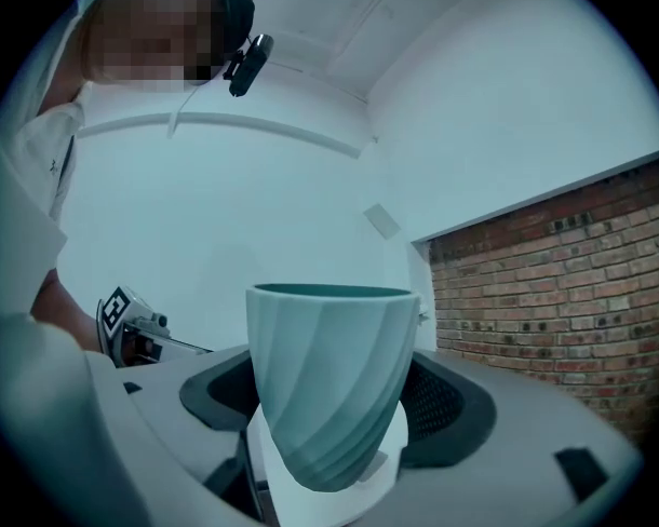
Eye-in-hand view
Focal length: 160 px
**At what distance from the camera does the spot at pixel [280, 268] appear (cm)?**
It's 72.9 centimeters away.

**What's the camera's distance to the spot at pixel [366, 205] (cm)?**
Around 93.4 centimeters.

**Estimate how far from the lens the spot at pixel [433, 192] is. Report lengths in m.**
Approximately 0.741 meters.

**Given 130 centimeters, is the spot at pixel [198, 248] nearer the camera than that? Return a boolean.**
true

